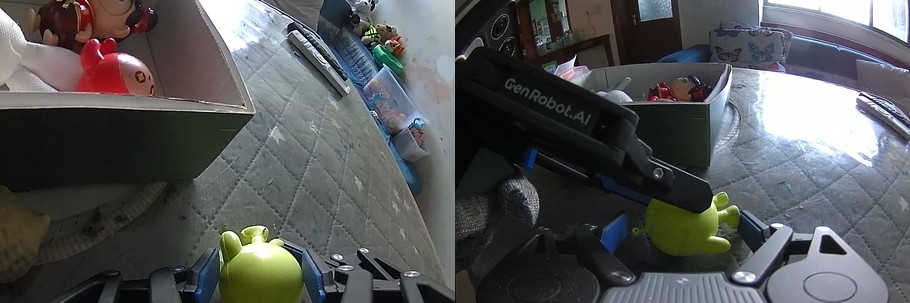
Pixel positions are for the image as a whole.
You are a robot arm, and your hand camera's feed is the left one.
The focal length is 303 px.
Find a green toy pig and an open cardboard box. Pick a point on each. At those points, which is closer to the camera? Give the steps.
Green toy pig: pixel (259, 282), depth: about 14.1 cm
Open cardboard box: pixel (215, 60), depth: about 18.8 cm
Comparison: 14.1 < 18.8
Closer: green toy pig
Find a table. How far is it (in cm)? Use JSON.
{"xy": [341, 157], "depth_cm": 39.5}
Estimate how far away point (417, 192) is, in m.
1.820
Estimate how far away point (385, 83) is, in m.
1.737
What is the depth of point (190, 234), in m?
0.188
